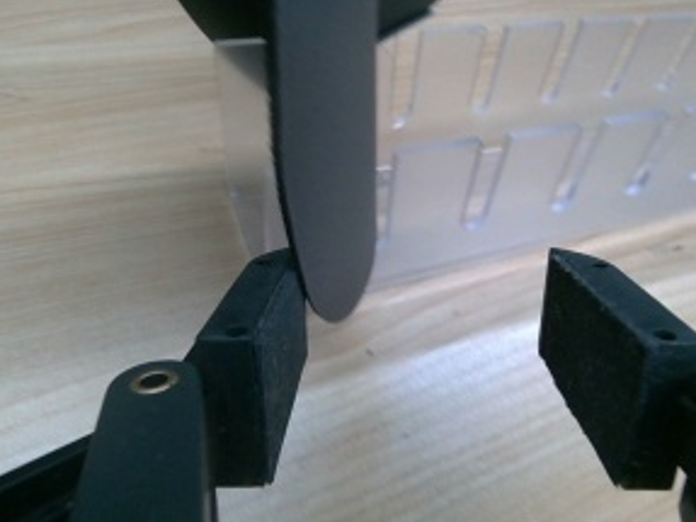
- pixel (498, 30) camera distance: 0.353 m
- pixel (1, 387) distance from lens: 0.163 m
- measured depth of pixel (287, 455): 0.157 m
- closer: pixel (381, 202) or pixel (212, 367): pixel (212, 367)
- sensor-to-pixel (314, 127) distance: 0.100 m
